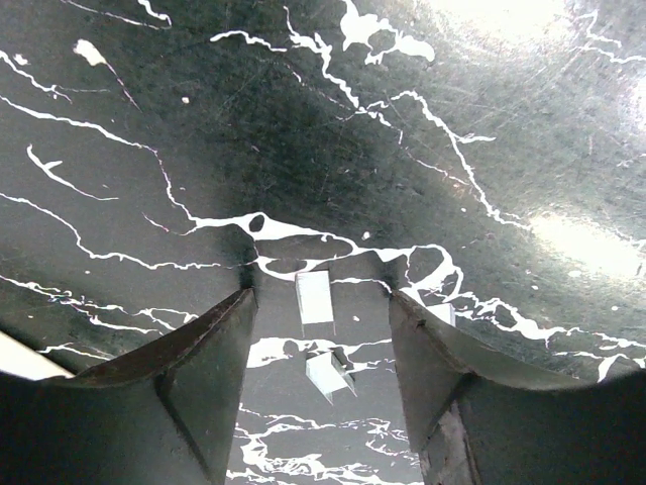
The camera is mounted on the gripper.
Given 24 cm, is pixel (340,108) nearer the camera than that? yep
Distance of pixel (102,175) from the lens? ~12.2 cm
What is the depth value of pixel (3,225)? ~13.0 cm
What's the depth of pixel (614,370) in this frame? ~18.4 cm
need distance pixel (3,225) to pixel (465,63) ~15.4 cm
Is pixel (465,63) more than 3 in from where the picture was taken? yep
